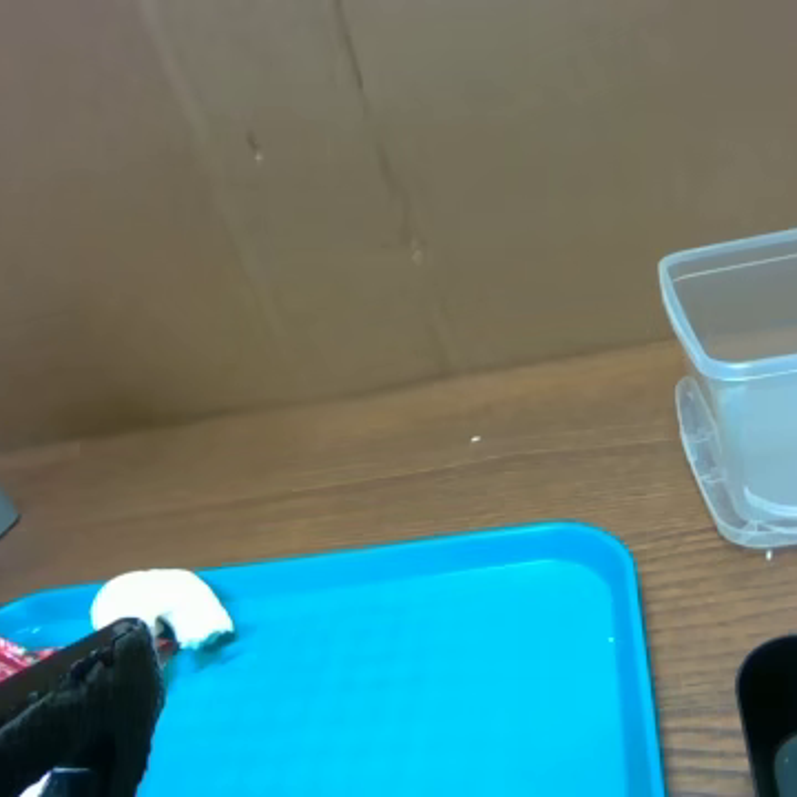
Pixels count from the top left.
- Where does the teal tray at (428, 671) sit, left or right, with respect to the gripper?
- I'd say left.
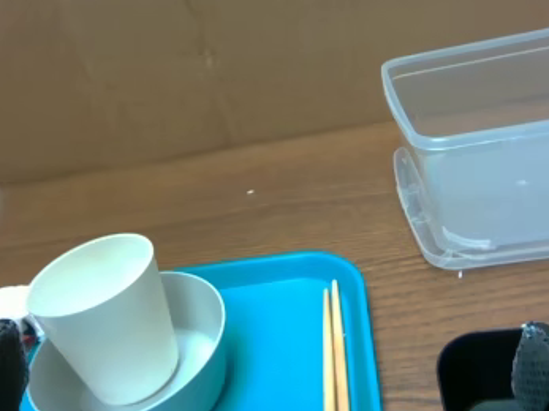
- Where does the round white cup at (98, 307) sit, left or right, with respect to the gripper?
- I'd say left.
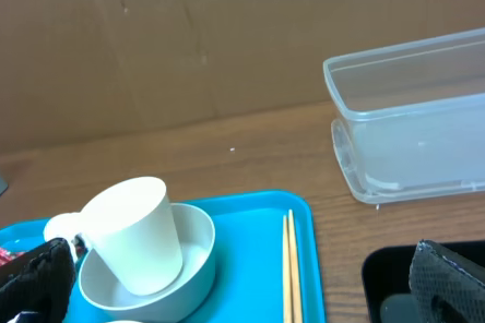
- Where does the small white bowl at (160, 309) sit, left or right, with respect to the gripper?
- I'd say left.
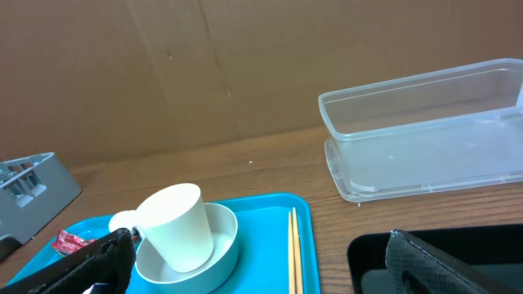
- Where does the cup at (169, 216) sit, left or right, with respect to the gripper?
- I'd say left.
